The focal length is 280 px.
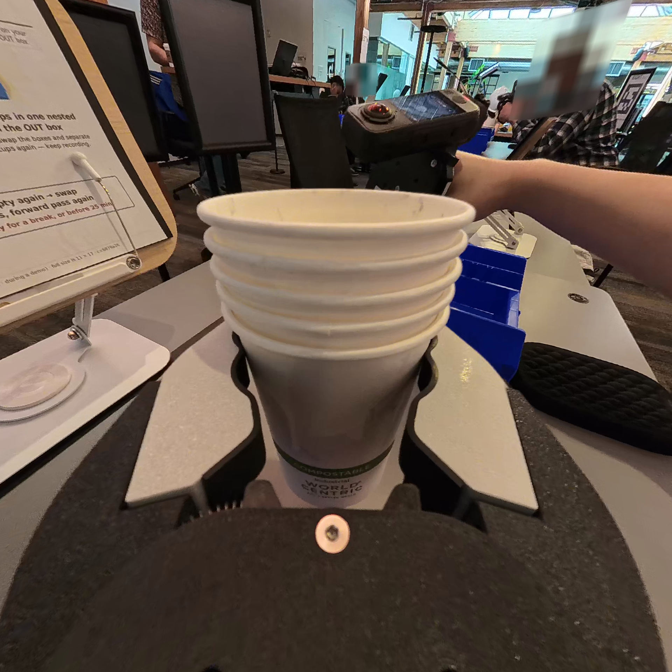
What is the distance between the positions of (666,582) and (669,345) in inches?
86.41

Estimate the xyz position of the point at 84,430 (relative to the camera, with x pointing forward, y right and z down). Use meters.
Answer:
(0.281, -0.251, 0.094)

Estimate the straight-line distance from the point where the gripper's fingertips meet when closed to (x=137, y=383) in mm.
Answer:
295

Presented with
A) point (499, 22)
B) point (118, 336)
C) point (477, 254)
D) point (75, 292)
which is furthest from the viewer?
point (499, 22)

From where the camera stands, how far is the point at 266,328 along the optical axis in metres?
0.081

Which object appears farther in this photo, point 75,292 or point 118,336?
point 118,336

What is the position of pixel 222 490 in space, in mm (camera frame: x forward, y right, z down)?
(66, -27, 36)

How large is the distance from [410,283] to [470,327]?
27.1 cm

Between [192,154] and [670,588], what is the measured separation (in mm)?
3799

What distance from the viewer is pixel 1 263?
0.200 m

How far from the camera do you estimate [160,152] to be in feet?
2.798

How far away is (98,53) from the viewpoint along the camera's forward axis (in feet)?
2.184

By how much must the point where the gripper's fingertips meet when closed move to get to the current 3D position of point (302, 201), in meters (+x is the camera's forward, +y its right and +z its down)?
(-0.015, -0.014, -0.054)

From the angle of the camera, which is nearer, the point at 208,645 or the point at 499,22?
the point at 208,645

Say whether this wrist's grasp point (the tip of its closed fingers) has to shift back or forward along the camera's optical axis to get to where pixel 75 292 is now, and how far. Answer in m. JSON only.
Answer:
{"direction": "forward", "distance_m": 0.081}

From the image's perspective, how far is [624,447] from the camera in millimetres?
307

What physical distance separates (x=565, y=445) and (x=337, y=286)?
363mm

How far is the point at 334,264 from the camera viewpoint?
6.4 cm

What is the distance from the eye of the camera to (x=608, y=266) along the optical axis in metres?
1.590

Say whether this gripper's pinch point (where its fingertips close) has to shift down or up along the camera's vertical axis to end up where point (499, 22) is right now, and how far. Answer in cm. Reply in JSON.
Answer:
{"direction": "up", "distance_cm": 544.6}

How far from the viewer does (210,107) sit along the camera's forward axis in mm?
686

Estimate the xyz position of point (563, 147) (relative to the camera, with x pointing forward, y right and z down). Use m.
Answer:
(1.655, 1.336, -1.106)

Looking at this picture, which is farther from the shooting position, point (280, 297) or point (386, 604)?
point (280, 297)

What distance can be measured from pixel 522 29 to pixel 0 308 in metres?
7.869

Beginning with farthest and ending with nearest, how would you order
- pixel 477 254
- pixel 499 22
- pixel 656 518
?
1. pixel 499 22
2. pixel 477 254
3. pixel 656 518

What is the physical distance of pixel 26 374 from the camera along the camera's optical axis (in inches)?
12.19

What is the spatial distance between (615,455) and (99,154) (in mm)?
584
